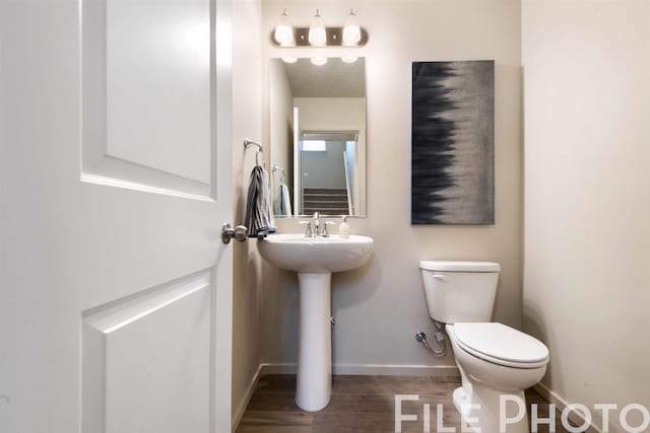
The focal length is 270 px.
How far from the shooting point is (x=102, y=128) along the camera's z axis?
380 mm

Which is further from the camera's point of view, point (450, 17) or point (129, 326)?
point (450, 17)

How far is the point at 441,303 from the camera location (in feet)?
4.87

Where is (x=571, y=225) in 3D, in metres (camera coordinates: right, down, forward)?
(1.15, 0.04, 1.28)

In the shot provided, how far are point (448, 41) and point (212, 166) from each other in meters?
1.66

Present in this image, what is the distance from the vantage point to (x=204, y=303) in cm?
65

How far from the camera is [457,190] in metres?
1.61

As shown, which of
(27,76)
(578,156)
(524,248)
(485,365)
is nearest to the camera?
(27,76)

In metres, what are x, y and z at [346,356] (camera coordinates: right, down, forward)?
(0.13, 0.84, 1.64)

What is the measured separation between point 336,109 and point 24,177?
1550mm

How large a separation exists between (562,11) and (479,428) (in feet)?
6.51

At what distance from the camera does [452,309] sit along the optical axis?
1.46 metres

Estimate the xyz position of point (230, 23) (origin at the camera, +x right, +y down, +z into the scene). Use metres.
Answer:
(-0.28, -0.56, 0.80)

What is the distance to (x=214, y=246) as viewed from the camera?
0.70m

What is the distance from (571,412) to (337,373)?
1.12 m

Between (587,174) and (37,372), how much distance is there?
1756mm

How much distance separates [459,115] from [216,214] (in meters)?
1.51

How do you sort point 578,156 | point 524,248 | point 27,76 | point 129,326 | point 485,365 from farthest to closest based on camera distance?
1. point 524,248
2. point 578,156
3. point 485,365
4. point 129,326
5. point 27,76

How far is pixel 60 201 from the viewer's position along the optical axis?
0.32 m

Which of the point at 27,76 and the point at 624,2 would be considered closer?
the point at 27,76

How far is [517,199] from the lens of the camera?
1.62 m

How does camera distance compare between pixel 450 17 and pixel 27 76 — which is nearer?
pixel 27 76

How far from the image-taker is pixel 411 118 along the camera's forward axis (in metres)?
1.62
